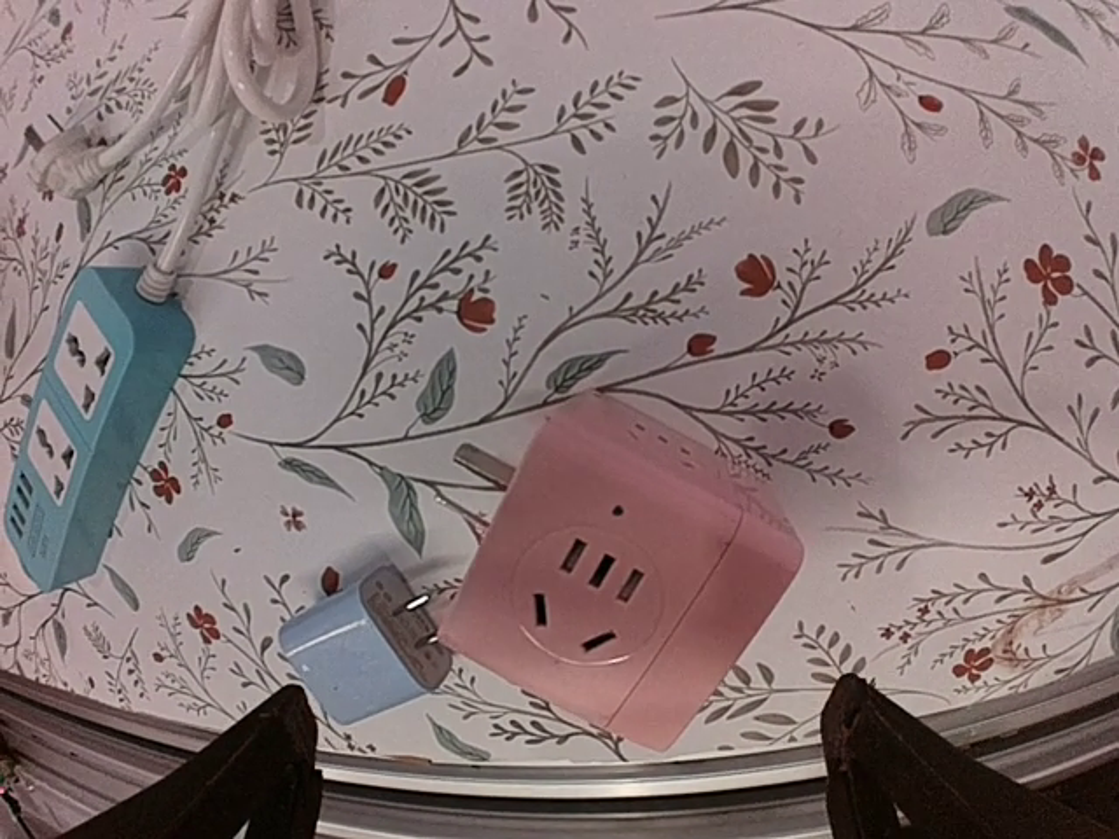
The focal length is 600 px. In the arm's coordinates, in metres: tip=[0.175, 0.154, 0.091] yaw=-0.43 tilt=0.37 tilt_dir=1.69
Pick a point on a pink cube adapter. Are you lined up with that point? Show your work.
Pink cube adapter: pixel (632, 567)
Going straight down, the gripper lands at: (590, 658)
Error right in the picture ≈ 0.008 m
Error up in the picture ≈ 0.020 m
Picture right, in the arm's axes = (cos(yaw), sin(yaw)) = (cos(-0.43), sin(-0.43)) = (0.909, -0.417)
Picture up, in the arm's axes = (-sin(yaw), cos(yaw)) = (0.417, 0.909)
Move = error right · picture right + error up · picture up = 0.008 · (0.909, -0.417) + 0.020 · (0.417, 0.909) = (0.016, 0.015) m
Target = tip + move = (0.175, 0.154) + (0.016, 0.015) = (0.191, 0.169) m
Distance to move = √(0.016² + 0.015²) = 0.022 m
Lined up (within 0.02 m)? 0.022 ≥ 0.02, so no
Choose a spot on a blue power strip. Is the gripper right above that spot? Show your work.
Blue power strip: pixel (118, 353)
Going straight down, the gripper lands at: (590, 658)
Error right in the picture ≈ -0.168 m
Error up in the picture ≈ 0.068 m
Picture right, in the arm's axes = (cos(yaw), sin(yaw)) = (cos(-0.43), sin(-0.43)) = (0.909, -0.417)
Picture up, in the arm's axes = (-sin(yaw), cos(yaw)) = (0.417, 0.909)
Move = error right · picture right + error up · picture up = -0.168 · (0.909, -0.417) + 0.068 · (0.417, 0.909) = (-0.124, 0.132) m
Target = tip + move = (0.175, 0.154) + (-0.124, 0.132) = (0.051, 0.286) m
Distance to move = √((-0.124)² + 0.132²) = 0.181 m
Lined up (within 0.02 m)? 0.181 ≥ 0.02, so no
